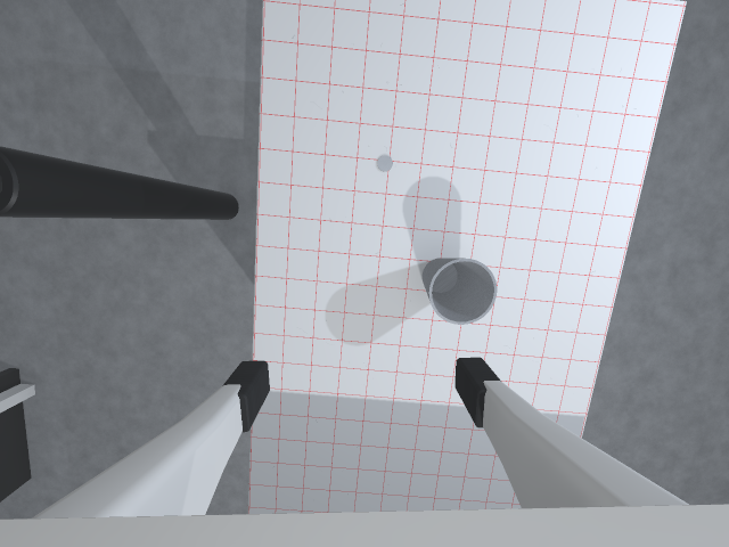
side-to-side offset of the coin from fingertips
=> right: 1.2 inches
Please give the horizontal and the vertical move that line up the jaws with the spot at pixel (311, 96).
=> left: 2.4 inches and up: 7.9 inches
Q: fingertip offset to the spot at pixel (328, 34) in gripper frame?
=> left: 1.5 inches, up: 10.6 inches and forward: 12.0 inches
